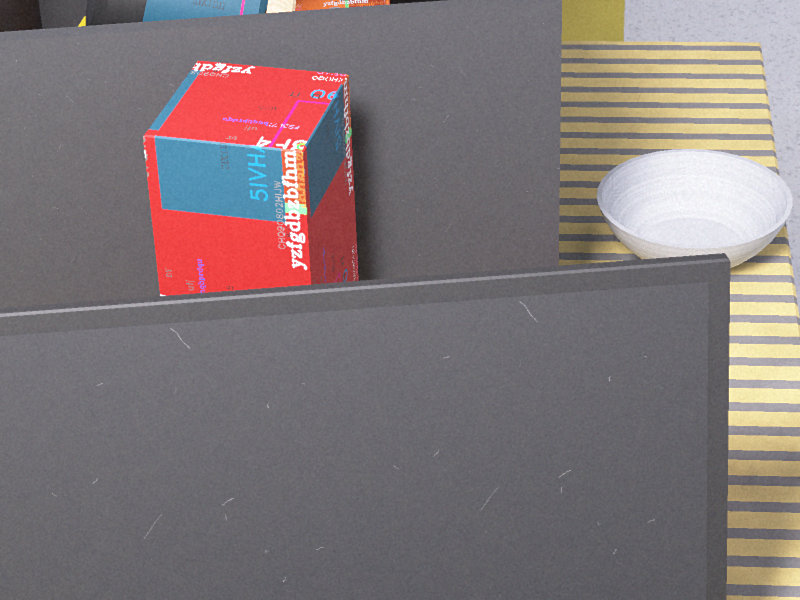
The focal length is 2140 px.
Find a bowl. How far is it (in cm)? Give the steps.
Location: (694, 204)
Endpoints: (597, 196), (788, 215)
Apparent span = √((788 - 597)² + (215 - 196)²) = 192 px
Real span ≈ 11.1 cm
Distance = focal length × real span / apparent span = 2140 × 11.1 / 192 = 123.7 cm
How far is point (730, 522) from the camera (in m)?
1.056
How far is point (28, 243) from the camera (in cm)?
109.2
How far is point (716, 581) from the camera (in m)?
0.916
